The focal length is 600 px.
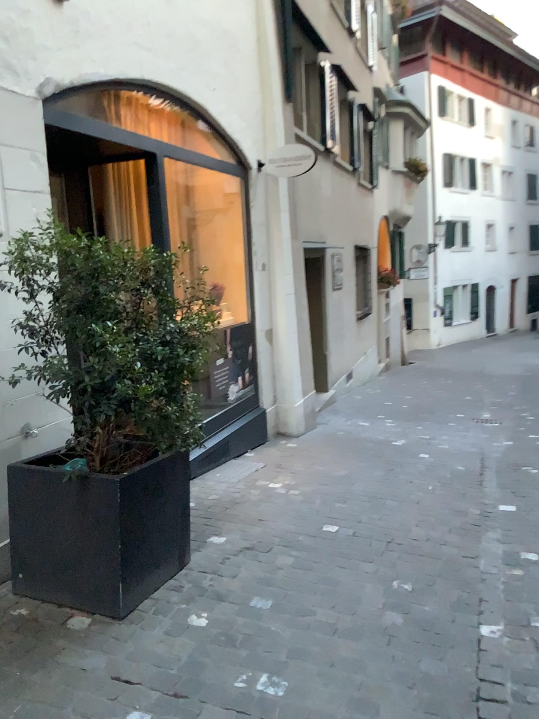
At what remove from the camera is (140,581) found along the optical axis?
2664mm

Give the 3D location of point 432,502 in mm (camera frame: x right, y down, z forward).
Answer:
(1115, 1027, 4047)

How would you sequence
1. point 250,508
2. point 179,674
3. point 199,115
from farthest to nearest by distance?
point 199,115
point 250,508
point 179,674

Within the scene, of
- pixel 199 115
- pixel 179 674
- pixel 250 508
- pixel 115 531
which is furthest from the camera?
pixel 199 115

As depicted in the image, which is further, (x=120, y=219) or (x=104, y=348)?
(x=120, y=219)

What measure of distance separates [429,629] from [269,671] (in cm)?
72

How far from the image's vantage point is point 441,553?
3221 mm

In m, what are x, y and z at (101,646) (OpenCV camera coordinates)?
(-0.65, 1.14, 2.31)

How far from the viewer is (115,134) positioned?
3537 millimetres

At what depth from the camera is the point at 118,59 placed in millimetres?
3578

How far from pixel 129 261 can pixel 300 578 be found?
170 cm

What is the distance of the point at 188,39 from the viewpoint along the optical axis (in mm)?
4355

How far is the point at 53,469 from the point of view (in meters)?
2.65

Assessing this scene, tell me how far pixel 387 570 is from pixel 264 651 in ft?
3.09

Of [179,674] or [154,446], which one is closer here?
[179,674]

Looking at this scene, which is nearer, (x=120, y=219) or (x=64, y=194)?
(x=64, y=194)

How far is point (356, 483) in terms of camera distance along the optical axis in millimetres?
4430

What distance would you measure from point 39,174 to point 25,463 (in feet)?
4.66

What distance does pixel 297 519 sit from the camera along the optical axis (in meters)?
3.66

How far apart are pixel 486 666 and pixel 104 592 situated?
61.1 inches

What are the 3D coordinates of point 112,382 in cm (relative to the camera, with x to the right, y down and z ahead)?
(-63, 12, 241)

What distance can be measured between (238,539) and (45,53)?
109 inches

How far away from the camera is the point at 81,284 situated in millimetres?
2555
